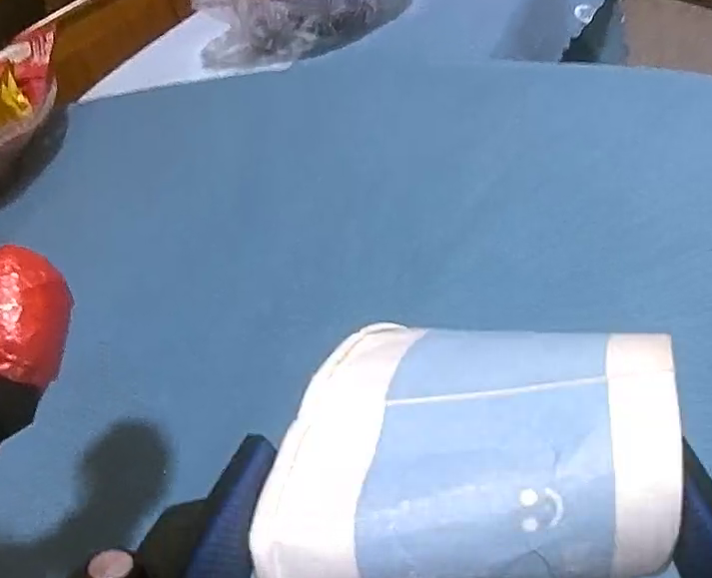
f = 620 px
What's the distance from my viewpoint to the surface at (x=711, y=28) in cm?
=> 156.5
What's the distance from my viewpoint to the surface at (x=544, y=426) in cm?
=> 9.4
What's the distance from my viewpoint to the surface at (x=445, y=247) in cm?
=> 33.8
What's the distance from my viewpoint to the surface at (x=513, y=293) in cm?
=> 30.0
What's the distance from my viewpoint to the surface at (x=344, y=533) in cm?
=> 9.7
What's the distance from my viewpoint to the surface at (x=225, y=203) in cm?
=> 43.6
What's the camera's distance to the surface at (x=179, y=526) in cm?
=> 8.7
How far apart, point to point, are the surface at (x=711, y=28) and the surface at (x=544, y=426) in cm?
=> 200.5
